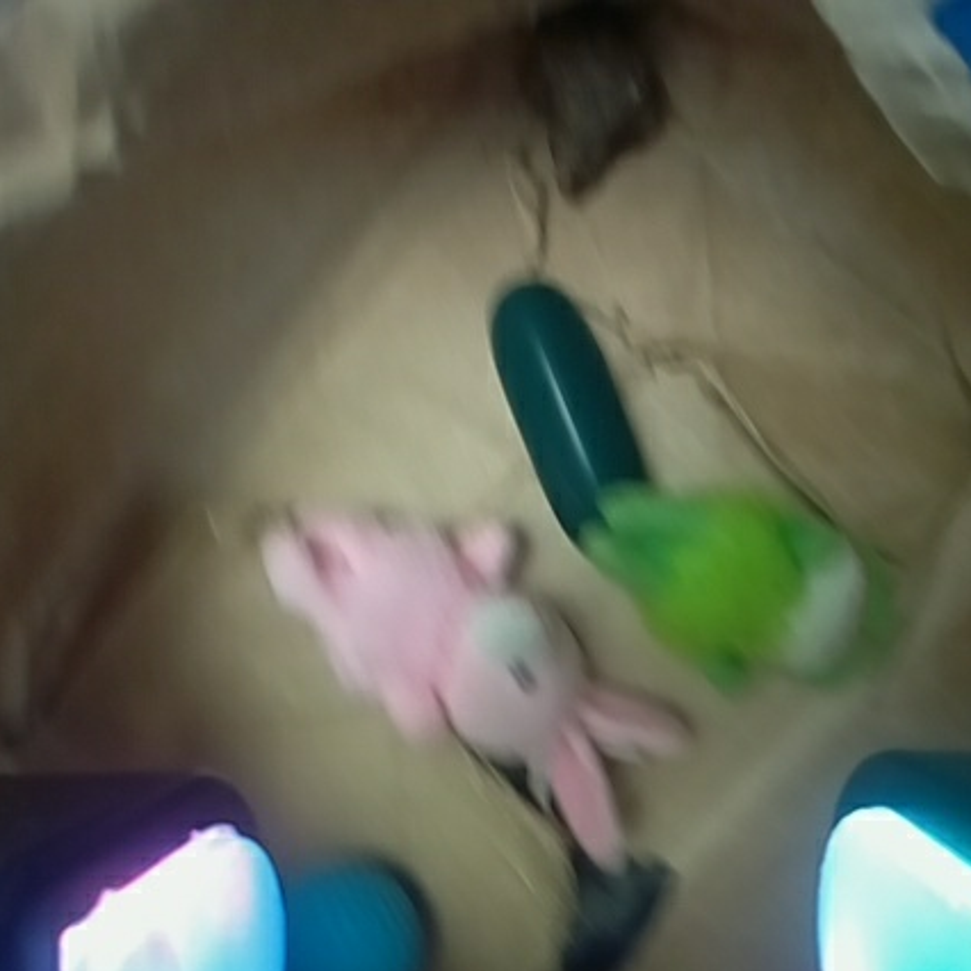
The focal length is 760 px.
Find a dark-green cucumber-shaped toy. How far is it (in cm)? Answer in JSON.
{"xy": [561, 411], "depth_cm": 17.9}
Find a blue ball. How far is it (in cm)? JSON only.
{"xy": [352, 940], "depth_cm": 17.7}
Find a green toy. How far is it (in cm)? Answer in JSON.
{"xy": [746, 582], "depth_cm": 16.7}
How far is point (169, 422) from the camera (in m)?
0.197
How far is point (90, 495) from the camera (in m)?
0.190
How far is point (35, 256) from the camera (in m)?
0.133
